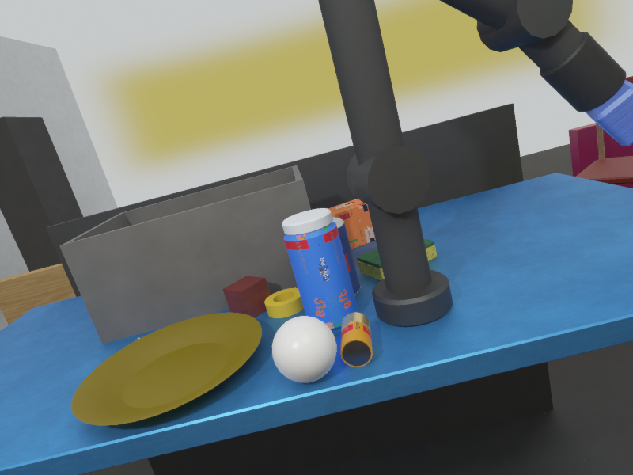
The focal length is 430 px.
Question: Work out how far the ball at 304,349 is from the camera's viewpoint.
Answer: About 414 millimetres.

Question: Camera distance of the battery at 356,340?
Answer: It's 440 millimetres away.

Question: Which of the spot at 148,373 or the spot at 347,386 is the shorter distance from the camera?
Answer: The spot at 347,386, I think.

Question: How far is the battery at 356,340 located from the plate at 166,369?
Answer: Just about 261 millimetres.

